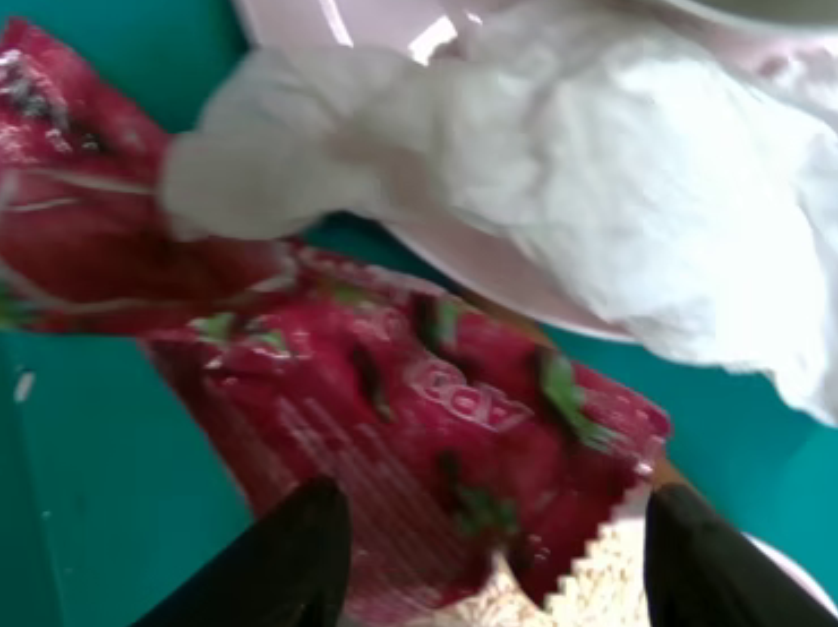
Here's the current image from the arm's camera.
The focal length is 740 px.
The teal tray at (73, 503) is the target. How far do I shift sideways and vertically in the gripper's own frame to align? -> 89 mm left; 43 mm down
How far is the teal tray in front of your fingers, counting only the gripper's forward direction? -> 44 mm
